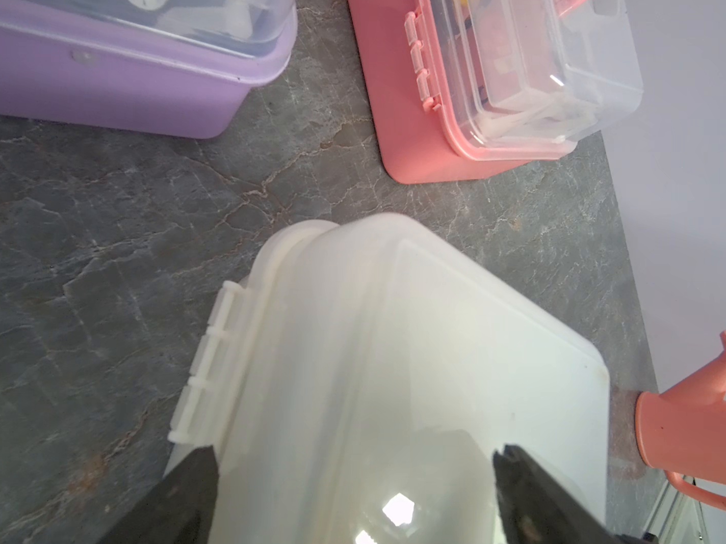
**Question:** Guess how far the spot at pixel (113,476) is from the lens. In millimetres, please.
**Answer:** Approximately 145 mm.

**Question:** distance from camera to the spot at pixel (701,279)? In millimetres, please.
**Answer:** Depth: 522 mm.

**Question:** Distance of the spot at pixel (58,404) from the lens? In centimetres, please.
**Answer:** 13.7 cm.

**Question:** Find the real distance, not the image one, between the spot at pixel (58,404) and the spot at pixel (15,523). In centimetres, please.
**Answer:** I'd say 4.1 cm.

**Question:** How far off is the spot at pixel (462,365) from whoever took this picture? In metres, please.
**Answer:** 0.104 m, roughly.

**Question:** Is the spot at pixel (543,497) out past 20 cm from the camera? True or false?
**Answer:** false

